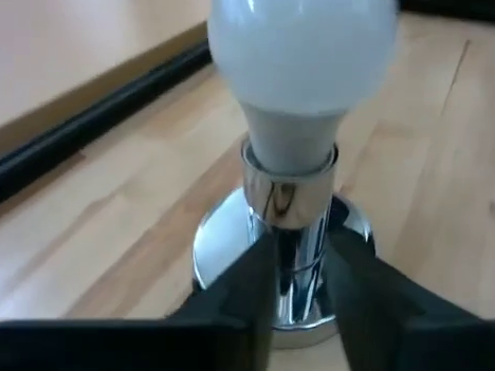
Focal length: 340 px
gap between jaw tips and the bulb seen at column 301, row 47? 0.060 m
